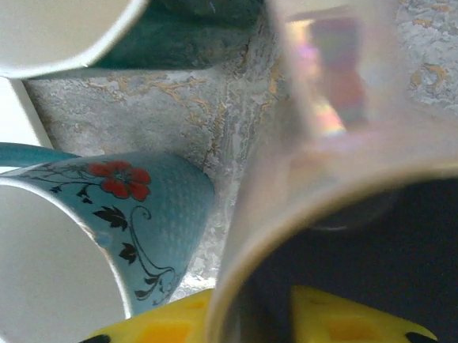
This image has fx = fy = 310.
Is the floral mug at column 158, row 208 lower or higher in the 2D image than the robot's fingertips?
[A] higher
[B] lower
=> [A] higher
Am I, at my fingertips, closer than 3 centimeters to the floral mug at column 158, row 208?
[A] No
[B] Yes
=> [A] No
